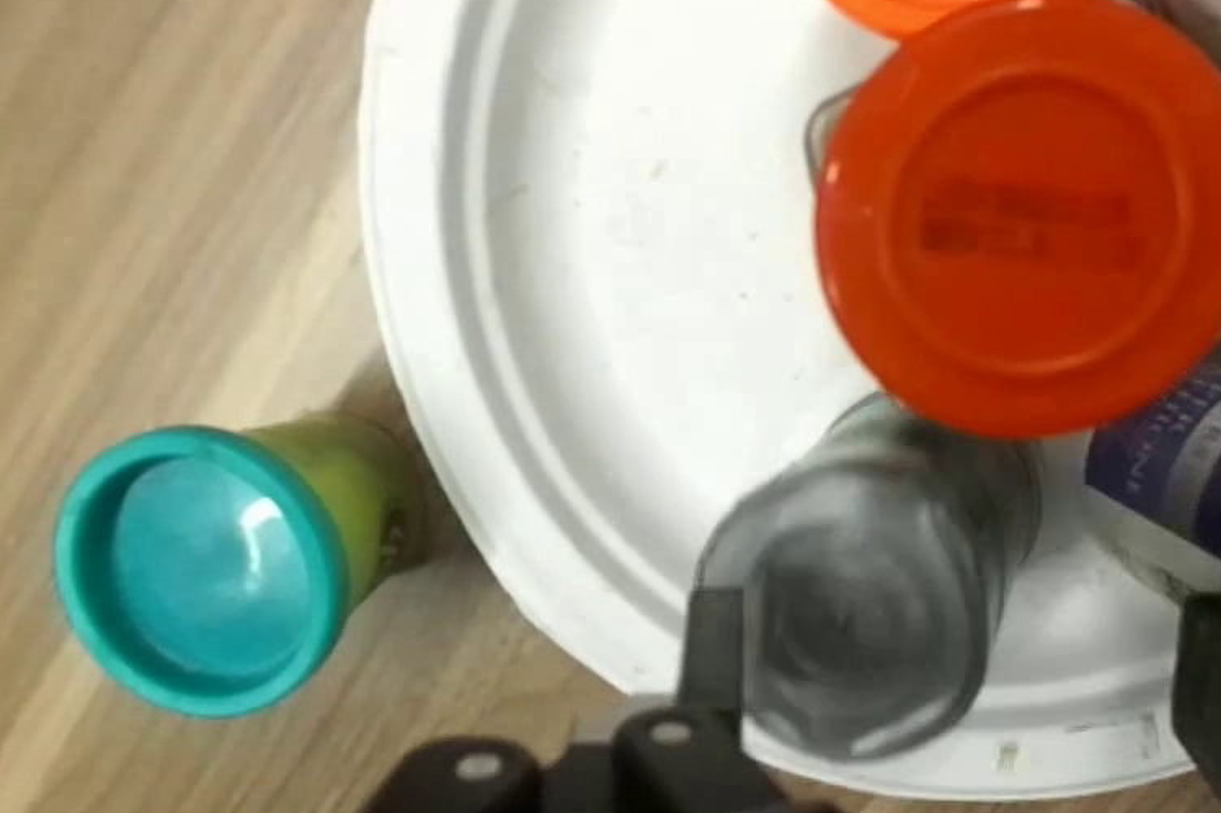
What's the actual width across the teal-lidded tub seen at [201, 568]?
The teal-lidded tub seen at [201, 568]: about 4.8 centimeters.
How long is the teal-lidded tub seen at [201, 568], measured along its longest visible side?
About 6.9 centimeters.
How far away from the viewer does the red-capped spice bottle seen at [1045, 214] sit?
Estimated at 11.6 centimeters.
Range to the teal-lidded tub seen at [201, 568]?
20.6 centimeters from the camera.
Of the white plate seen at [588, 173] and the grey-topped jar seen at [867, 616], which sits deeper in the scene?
Farther: the white plate
